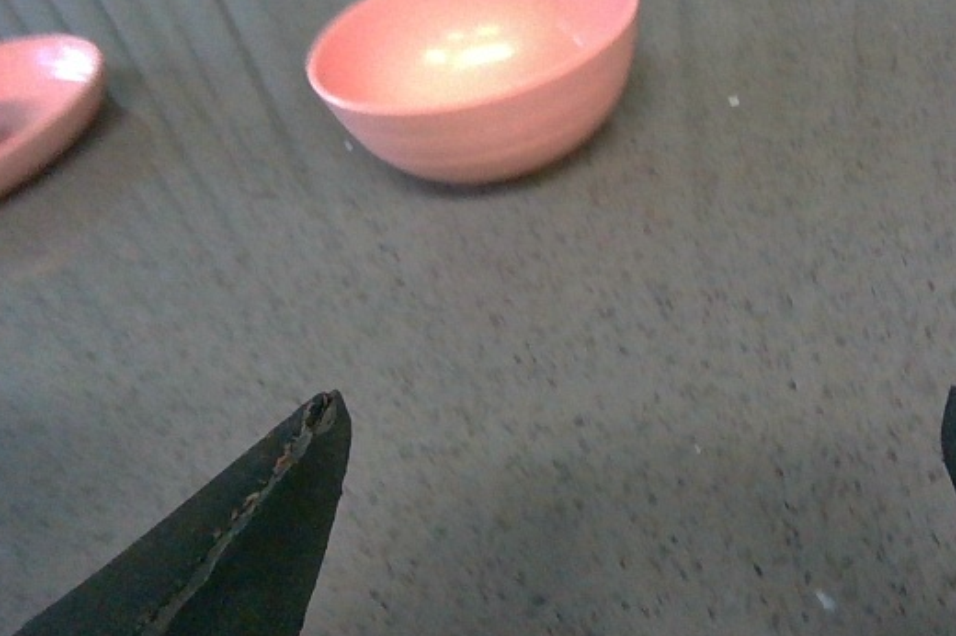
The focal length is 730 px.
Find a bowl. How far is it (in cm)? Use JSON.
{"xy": [471, 72], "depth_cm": 35.5}
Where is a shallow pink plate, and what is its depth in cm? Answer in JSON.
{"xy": [41, 85], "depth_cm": 44.5}
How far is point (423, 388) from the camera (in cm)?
22.3
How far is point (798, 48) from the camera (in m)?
0.333
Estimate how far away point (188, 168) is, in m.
0.354
